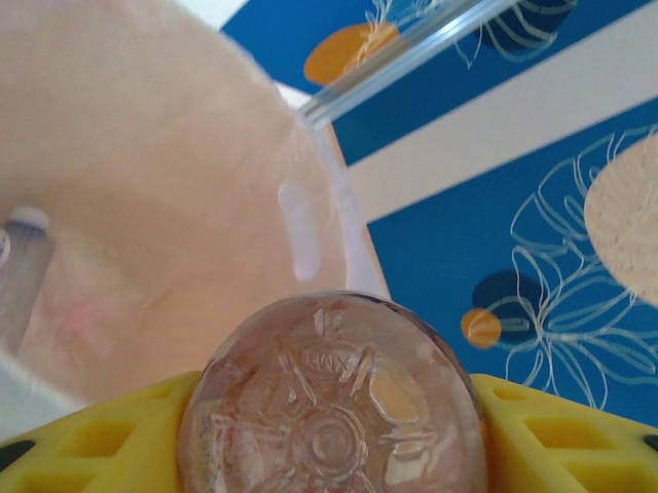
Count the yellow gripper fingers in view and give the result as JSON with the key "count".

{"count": 2}

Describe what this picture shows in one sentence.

Yellow gripper fingers hold a clear, round-bottomed bottle near a pale bin with another object inside, against blue and white panels decorated with flower outlines and orange spots.

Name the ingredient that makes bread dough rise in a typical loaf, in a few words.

Yeast

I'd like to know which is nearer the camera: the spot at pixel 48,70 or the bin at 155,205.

The spot at pixel 48,70

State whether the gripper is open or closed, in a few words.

Closed around an object

